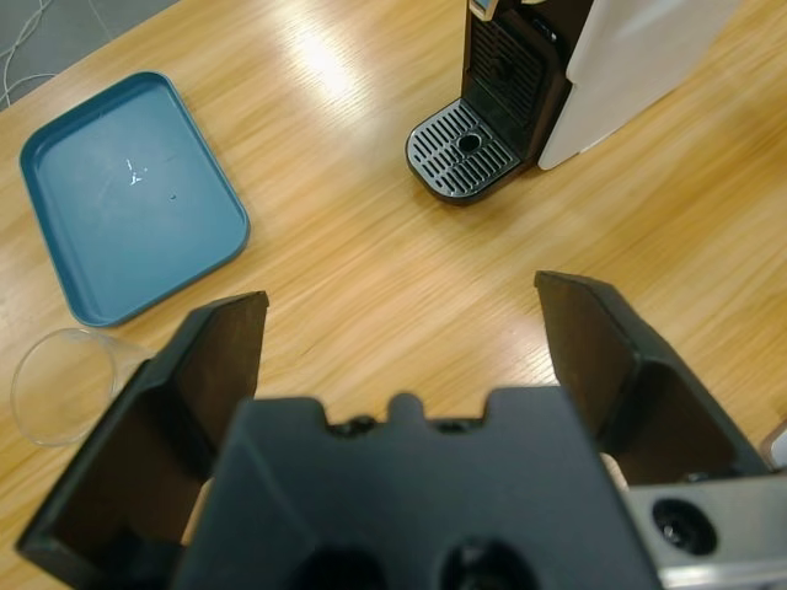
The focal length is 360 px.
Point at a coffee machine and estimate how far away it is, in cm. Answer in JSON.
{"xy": [558, 73], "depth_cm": 21.8}
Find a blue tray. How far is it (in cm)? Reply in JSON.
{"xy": [140, 212], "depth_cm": 33.4}
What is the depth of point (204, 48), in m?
0.38
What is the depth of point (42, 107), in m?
0.37
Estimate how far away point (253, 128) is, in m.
0.35
